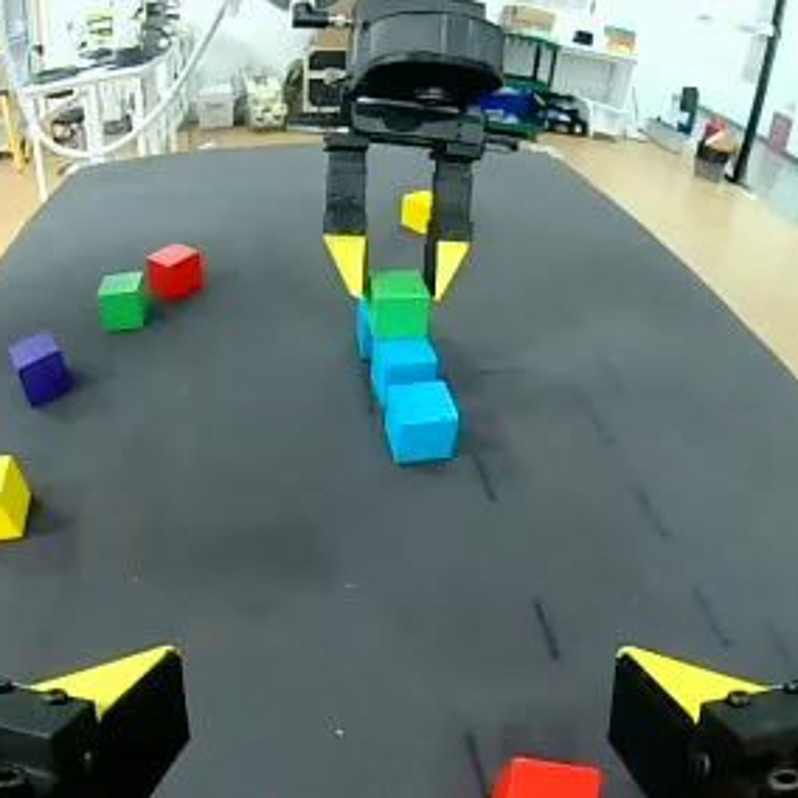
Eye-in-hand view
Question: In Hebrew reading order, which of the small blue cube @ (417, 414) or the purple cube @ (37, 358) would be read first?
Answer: the small blue cube

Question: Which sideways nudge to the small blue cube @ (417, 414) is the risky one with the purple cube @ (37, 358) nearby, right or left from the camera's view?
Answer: left

